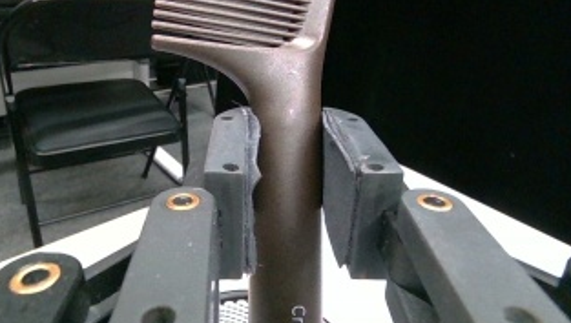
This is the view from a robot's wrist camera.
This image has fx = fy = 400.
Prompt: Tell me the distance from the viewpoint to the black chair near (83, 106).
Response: 102.6 centimetres

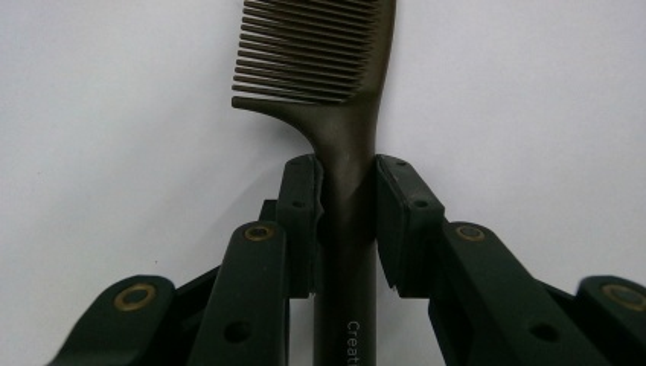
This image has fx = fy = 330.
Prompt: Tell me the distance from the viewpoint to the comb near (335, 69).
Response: 9.3 centimetres

